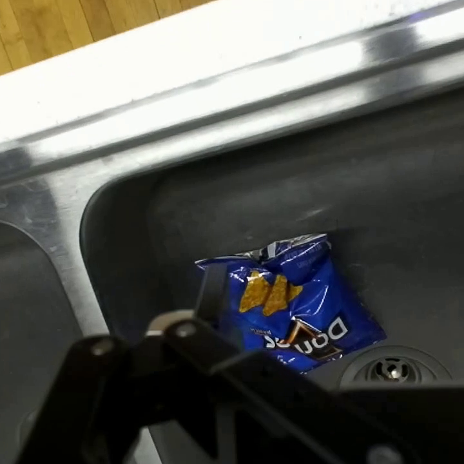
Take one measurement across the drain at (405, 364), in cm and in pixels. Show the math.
Real span ≈ 8.7 cm
Opposite edges: (346, 367), (439, 363)
Apparent span = √((439 - 346)² + (367 - 363)²) = 93 px
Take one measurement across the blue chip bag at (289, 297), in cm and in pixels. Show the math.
Real span ≈ 11.7 cm
Opposite edges: (271, 243), (314, 367)
Apparent span = √((314 - 271)² + (367 - 243)²) = 131 px
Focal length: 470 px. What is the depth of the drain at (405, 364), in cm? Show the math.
Distance = focal length × real span / apparent span = 470 × 8.7 / 93 = 44.0 cm
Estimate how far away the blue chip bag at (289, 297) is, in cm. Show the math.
Distance = focal length × real span / apparent span = 470 × 11.7 / 131 = 42.0 cm
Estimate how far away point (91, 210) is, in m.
0.320
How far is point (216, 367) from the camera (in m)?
0.096
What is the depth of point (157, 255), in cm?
42.5
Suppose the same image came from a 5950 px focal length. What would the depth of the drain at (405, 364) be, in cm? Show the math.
Distance = focal length × real span / apparent span = 5950 × 8.7 / 93 = 556.6 cm
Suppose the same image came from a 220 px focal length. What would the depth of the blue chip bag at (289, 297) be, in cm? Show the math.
Distance = focal length × real span / apparent span = 220 × 11.7 / 131 = 19.6 cm
